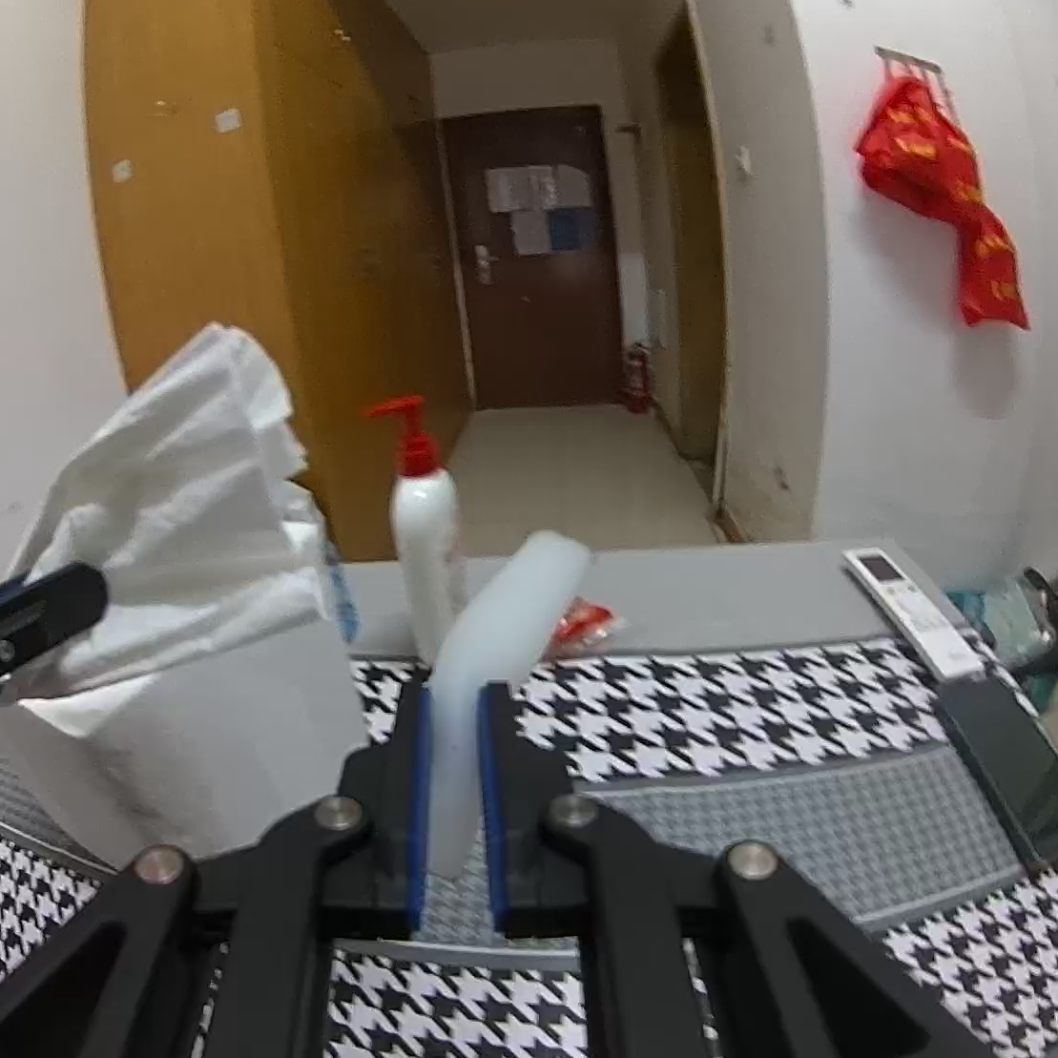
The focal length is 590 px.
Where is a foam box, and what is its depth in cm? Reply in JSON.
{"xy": [221, 740], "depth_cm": 22.9}
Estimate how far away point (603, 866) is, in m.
0.07
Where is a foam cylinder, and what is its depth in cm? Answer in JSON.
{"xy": [508, 616], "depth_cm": 13.5}
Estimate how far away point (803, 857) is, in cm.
24.2
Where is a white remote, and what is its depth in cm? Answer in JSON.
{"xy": [904, 607], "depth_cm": 37.8}
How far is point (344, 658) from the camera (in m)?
0.34
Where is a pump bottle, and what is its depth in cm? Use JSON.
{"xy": [425, 549], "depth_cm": 39.6}
